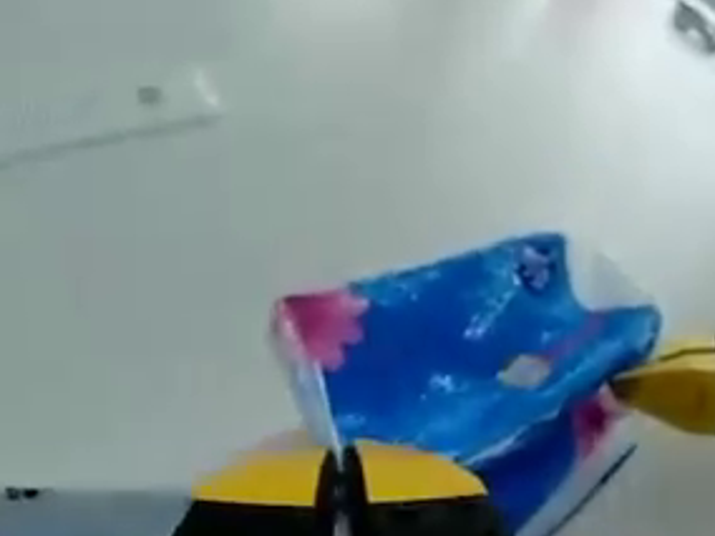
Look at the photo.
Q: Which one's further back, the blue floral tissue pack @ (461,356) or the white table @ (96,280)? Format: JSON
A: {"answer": "white table"}
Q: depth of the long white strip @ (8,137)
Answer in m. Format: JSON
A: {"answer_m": 0.263}
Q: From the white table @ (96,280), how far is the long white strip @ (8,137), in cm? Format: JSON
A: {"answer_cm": 12.6}
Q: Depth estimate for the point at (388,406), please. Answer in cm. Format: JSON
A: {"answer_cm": 14.4}
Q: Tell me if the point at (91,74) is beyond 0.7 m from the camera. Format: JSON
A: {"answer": false}
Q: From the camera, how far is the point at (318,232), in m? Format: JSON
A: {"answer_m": 0.278}
